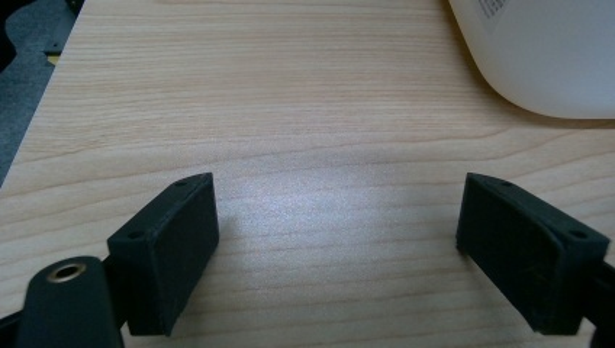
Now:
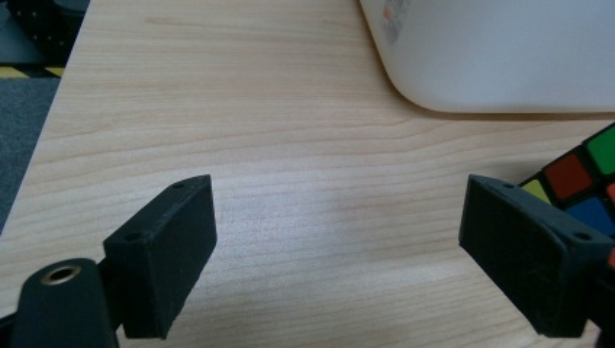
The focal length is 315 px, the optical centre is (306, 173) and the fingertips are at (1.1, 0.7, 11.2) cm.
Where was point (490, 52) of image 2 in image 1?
out of view
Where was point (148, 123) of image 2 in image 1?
[146, 139]
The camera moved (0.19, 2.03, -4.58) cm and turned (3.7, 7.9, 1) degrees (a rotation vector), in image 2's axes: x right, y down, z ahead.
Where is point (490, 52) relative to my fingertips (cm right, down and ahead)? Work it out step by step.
In image 1: out of view, so can't triangulate
Depth by eye ≈ 13.6 cm
Right of the camera ≈ 8.1 cm
Down from the camera ≈ -5.3 cm
From the fingertips = (right, down, depth) - fingertips = (8.1, -5.3, 13.6) - (1.1, 0.7, 11.2) = (7.0, -6.0, 2.4) cm
Would the fingertips close on that exact spot? no
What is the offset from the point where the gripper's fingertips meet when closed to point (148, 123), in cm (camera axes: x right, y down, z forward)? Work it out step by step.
In image 1: (146, 139)
Lens distortion: small
Without the rotation = (146, 139) rotated by (-3.7, -7.9, -1) degrees = (87, 161)
Disparity in x = 87 - 148 = -61 px
Pixels from centre = 87 - 306 = -219 px
Depth = (focal length · move right - pixels from centre · move ahead) / disparity = (315 · 0.19 - (-219) · (-4.58)) / (-61) = (59.85 - 1003.02) / (-61) = -943.17 / (-61) = 15.5 cm
Right of the camera = (x - centre x) · depth / focal length = (148 - 306) · 15.5 / 315 = -7.8 cm
Down from the camera = (y - centre y) · depth / focal length = (123 - 173) · 15.5 / 315 = -2.5 cm
From the fingertips = (right, down, depth) - fingertips = (-7.8, -2.5, 15.5) - (1.1, 0.7, 11.2) = (-8.9, -3.2, 4.3) cm
Would the fingertips close on that exact spot? no
